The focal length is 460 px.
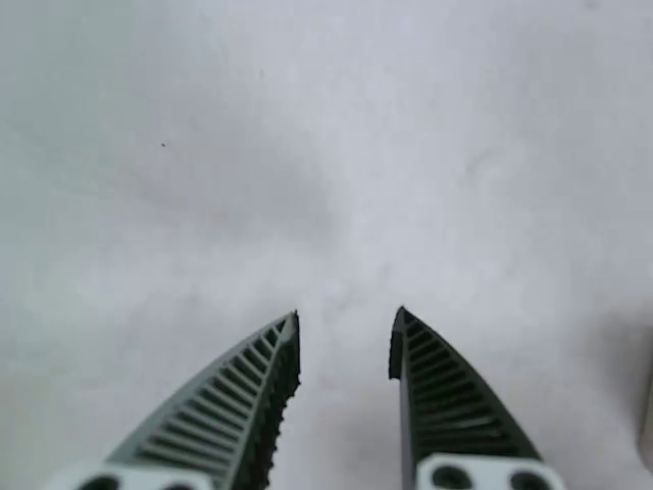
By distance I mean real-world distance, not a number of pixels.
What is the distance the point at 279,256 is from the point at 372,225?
32mm

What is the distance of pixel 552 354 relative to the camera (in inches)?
6.45

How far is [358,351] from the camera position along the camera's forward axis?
0.522ft

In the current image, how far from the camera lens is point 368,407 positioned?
6.46 inches

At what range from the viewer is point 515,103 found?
0.15 meters

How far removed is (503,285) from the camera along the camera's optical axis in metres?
0.16

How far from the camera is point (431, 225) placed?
0.15 m

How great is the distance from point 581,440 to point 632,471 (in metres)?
0.03

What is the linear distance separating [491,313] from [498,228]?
1.16 inches

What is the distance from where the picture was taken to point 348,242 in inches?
5.94

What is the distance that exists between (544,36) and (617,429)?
141mm

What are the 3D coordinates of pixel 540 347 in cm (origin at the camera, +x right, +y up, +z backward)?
(7.8, -3.8, -16.3)

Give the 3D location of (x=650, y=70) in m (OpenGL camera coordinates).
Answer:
(0.108, 0.054, -0.149)

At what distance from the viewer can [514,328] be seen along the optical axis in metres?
0.16

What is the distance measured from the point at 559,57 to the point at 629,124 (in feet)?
0.11

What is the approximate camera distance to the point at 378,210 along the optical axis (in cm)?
15.0

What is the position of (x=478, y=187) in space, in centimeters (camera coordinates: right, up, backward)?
(5.3, 1.7, -15.1)

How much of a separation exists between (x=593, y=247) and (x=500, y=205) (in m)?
0.04
